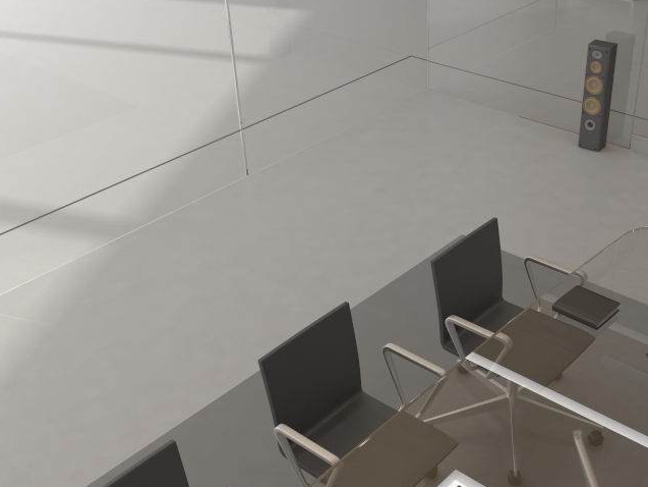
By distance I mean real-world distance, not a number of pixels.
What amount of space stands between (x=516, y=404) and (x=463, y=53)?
424cm

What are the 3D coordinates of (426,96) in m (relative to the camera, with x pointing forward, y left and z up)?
(6.83, -0.78, 1.12)

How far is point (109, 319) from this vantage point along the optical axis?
457 cm

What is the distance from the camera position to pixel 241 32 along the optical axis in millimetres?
5410

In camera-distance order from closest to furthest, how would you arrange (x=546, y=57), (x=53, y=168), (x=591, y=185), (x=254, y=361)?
(x=254, y=361) < (x=53, y=168) < (x=591, y=185) < (x=546, y=57)

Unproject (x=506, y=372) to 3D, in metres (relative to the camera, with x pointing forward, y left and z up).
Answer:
(2.91, -0.59, -0.42)

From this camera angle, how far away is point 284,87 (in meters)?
5.81

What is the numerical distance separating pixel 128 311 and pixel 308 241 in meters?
1.07

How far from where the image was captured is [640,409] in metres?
2.72

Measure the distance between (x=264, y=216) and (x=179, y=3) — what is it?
128cm

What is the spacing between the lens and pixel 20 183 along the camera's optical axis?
15.4 ft

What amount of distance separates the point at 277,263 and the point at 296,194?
0.79m

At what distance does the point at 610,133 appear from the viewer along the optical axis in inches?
234

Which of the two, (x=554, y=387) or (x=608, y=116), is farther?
(x=608, y=116)

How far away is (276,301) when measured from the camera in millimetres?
4617

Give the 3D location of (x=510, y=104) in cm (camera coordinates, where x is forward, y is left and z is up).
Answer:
(643, -134, 100)

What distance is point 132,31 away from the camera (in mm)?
4870

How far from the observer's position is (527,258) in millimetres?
3638

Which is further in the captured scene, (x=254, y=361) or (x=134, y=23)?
(x=134, y=23)

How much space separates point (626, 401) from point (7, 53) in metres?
3.27

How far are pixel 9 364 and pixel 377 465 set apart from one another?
2.36 meters

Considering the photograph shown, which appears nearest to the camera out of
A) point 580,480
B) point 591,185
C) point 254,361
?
point 580,480

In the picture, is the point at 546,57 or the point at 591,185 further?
the point at 546,57
